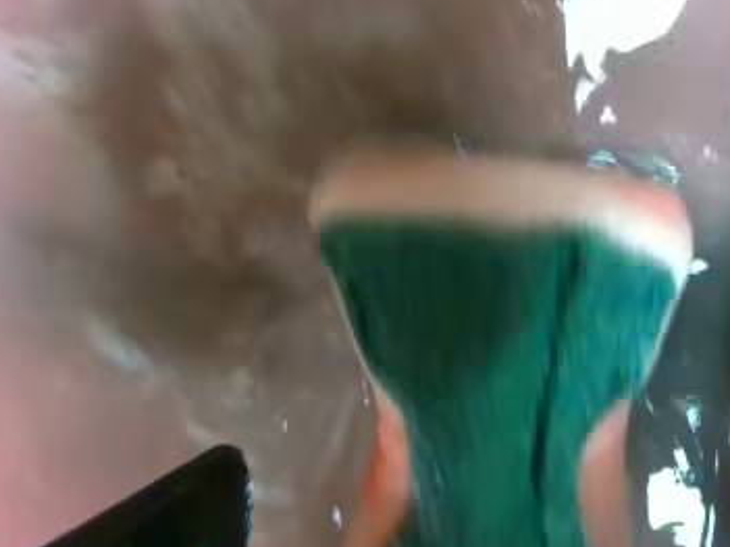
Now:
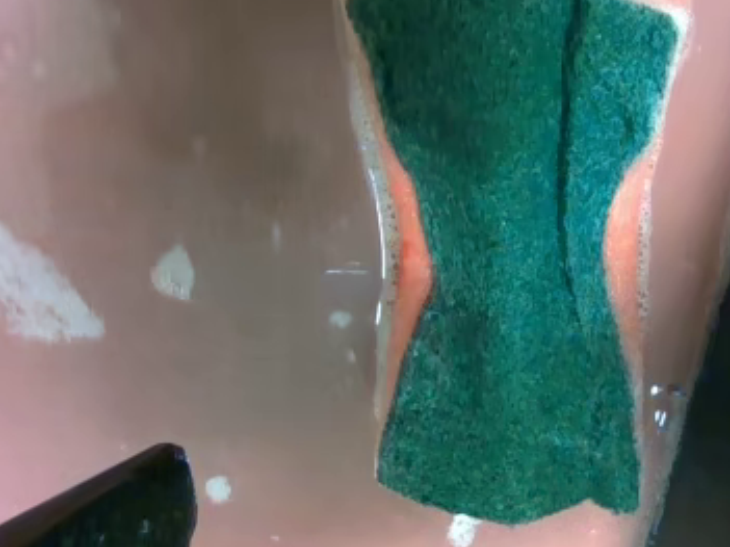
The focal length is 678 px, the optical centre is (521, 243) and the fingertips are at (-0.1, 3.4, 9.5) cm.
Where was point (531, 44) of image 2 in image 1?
[514, 307]
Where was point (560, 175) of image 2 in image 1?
[540, 431]
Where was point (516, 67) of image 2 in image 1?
[501, 334]
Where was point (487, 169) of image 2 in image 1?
[464, 434]
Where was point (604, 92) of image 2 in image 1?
[594, 349]
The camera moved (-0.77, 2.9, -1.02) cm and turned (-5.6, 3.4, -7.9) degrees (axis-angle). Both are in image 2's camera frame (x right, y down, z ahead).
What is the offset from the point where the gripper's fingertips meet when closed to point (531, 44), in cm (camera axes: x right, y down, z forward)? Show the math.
In image 1: (514, 307)
Lens distortion: small
Corrected for the turn = (514, 307) rotated by (5.6, -3.4, 7.9) degrees = (470, 236)
Parallax in y = 236 - 44 = 192 px
Pixels from centre = 236 - 243 = -7 px
Depth = (focal length * move down - pixels from centre * move ahead) / parallax = (678 * 2.9 - (-7) * (-1.02)) / 192 = (1966.2 - 7.14) / 192 = 1959.06 / 192 = 10.2 cm
Right of the camera = (x - centre x) * depth / focal length = (531 - 521) * 10.2 / 678 = 0.2 cm
Down from the camera = (y - centre y) * depth / focal length = (44 - 243) * 10.2 / 678 = -3.0 cm
From the fingertips = (right, down, depth) - fingertips = (0.2, -3.0, 10.2) - (-0.1, 3.4, 9.5) = (0.3, -6.4, 0.7) cm
Would closing now pinch that exact spot? no
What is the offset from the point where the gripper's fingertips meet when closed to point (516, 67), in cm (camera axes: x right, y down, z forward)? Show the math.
In image 1: (501, 334)
Lens distortion: small
Corrected for the turn = (501, 334) rotated by (5.6, -3.4, 7.9) degrees = (453, 261)
Parallax in y = 261 - 67 = 194 px
Pixels from centre = 261 - 243 = 18 px
Depth = (focal length * move down - pixels from centre * move ahead) / parallax = (678 * 2.9 - 18 * (-1.02)) / 194 = (1966.2 - (-18.36)) / 194 = 1984.56 / 194 = 10.2 cm
Right of the camera = (x - centre x) * depth / focal length = (516 - 521) * 10.2 / 678 = -0.1 cm
Down from the camera = (y - centre y) * depth / focal length = (67 - 243) * 10.2 / 678 = -2.6 cm
From the fingertips = (right, down, depth) - fingertips = (-0.1, -2.6, 10.2) - (-0.1, 3.4, 9.5) = (0.0, -6.0, 0.7) cm
Would closing now pinch that exact spot? no
